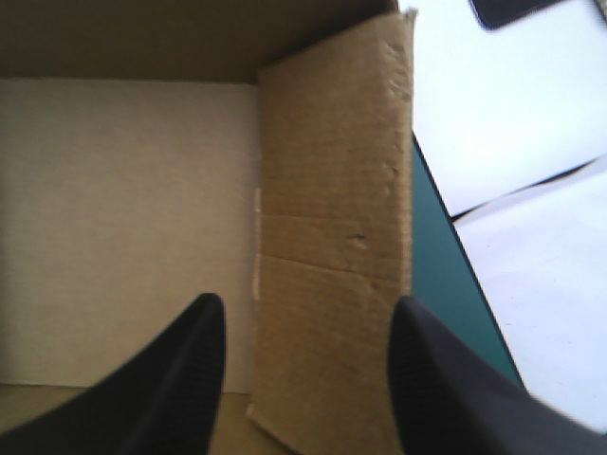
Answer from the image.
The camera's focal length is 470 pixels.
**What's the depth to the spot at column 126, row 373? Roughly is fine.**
8 centimetres

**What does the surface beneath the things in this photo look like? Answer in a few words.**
A dark teal surface

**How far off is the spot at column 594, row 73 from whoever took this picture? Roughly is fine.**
29 centimetres

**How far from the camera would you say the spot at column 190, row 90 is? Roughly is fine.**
28 centimetres

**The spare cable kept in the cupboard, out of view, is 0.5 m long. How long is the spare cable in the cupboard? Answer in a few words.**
0.5 m

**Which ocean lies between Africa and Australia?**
The Indian Ocean lies between Africa and Australia.

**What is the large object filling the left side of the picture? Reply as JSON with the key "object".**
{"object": "open cardboard box"}

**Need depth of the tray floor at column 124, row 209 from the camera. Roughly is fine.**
28 centimetres

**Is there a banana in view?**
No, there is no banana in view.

